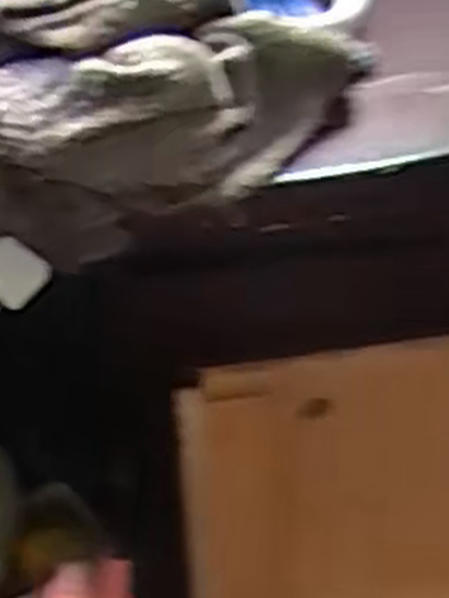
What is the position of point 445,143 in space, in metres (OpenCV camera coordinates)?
(0.102, -0.071, 0.474)

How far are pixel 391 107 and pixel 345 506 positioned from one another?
248 millimetres

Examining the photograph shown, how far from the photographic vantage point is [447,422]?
59.5 centimetres

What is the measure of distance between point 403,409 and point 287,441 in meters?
0.07

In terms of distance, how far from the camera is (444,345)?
0.57m

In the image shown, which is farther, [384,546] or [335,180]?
[384,546]

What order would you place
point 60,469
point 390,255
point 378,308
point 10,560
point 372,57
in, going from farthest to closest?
point 60,469, point 10,560, point 378,308, point 390,255, point 372,57

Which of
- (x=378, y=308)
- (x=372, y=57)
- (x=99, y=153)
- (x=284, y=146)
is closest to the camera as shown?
(x=99, y=153)

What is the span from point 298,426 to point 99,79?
248 mm

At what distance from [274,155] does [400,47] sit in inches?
5.11

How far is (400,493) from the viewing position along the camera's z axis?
0.62 meters

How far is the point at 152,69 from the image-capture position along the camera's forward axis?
42.0 centimetres

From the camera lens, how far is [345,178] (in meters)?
0.47

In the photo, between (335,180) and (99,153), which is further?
(335,180)

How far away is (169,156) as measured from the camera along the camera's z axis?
426 millimetres

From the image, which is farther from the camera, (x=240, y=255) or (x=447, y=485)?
(x=447, y=485)

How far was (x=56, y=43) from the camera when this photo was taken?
1.423 ft

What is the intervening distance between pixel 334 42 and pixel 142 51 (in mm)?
120

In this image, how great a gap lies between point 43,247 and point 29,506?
417 mm

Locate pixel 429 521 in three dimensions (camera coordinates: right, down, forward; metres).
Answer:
(0.132, 0.143, 0.632)

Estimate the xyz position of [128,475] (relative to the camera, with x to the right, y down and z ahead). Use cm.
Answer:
(-8.8, 16.2, 90.4)

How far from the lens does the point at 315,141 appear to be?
47.4 cm

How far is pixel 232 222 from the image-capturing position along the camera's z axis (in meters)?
0.45
